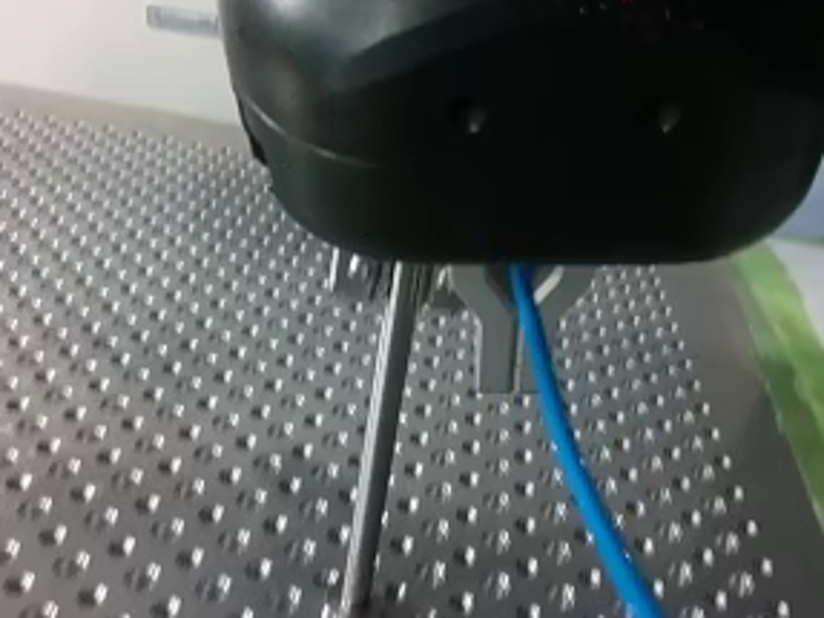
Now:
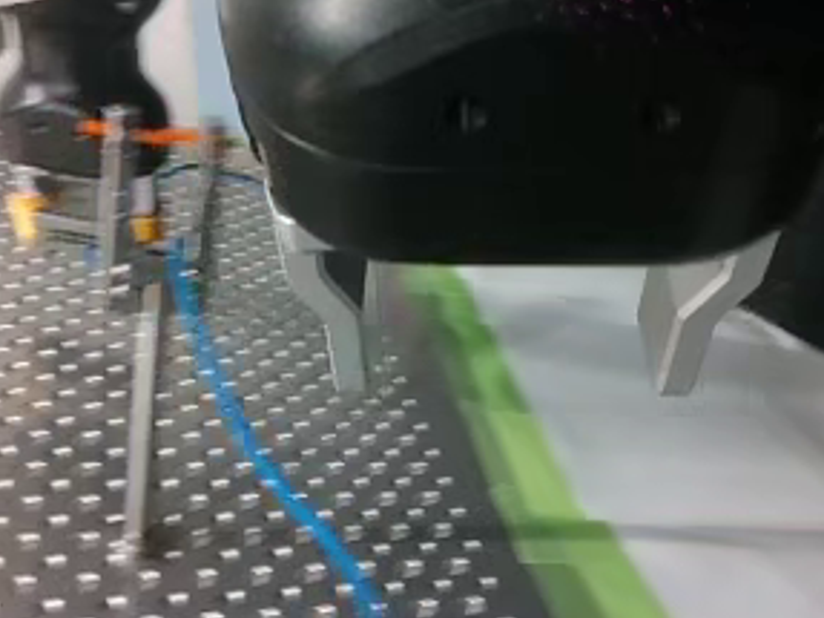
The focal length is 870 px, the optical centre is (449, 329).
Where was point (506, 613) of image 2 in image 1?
out of view
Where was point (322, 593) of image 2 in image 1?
out of view
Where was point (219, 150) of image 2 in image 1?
hidden
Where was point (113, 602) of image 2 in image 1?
out of view
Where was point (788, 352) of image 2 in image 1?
out of view
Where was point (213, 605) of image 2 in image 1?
out of view
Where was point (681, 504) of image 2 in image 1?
out of view
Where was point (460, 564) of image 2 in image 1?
out of view
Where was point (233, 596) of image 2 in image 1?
out of view
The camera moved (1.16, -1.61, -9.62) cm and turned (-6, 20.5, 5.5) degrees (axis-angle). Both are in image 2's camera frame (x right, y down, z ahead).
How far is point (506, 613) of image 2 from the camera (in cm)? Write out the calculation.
Match in image 1: out of view, so can't triangulate
Depth by eye ≈ 33.9 cm
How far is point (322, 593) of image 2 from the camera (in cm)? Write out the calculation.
Match in image 1: out of view, so can't triangulate
Depth by eye ≈ 32.6 cm
